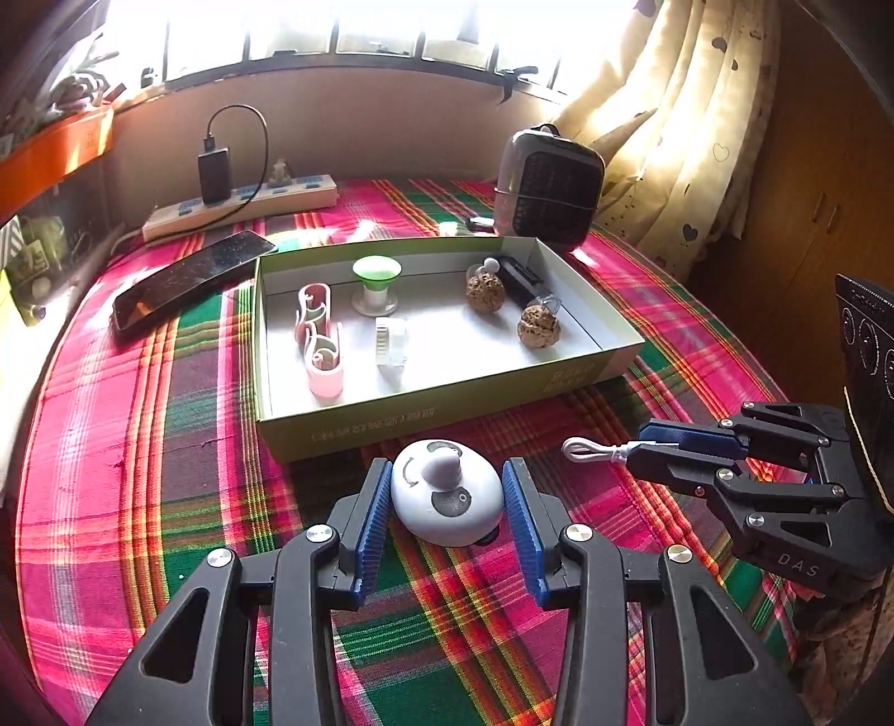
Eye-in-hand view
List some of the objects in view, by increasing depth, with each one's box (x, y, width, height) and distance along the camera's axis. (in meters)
- pink plastic clip: [295, 283, 49, 115]; 0.192 m
- black smartphone: [112, 231, 164, 109]; 0.200 m
- green cardboard box: [252, 236, 392, 227]; 0.216 m
- black power adapter: [198, 133, 34, 72]; 0.274 m
- black speaker: [494, 124, 111, 126]; 0.303 m
- white power strip: [142, 175, 196, 67]; 0.342 m
- black smartphone: [466, 217, 28, 16]; 0.372 m

